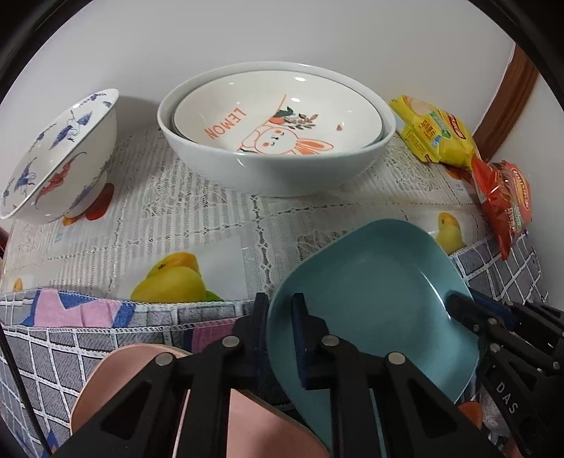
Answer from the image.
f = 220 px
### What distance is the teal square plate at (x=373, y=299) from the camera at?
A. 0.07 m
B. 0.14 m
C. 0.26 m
B. 0.14 m

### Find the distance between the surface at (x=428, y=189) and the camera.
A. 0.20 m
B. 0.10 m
A. 0.20 m

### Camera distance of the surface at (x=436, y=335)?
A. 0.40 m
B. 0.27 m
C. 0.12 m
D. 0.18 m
C. 0.12 m

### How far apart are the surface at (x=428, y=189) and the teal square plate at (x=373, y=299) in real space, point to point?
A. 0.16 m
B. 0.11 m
A. 0.16 m

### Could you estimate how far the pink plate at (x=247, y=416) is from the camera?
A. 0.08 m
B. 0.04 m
A. 0.08 m

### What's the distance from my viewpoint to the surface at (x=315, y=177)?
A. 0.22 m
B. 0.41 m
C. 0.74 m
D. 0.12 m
D. 0.12 m

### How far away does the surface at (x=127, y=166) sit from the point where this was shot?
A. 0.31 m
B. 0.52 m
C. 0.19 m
C. 0.19 m

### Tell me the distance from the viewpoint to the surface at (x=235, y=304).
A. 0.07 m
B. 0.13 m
B. 0.13 m

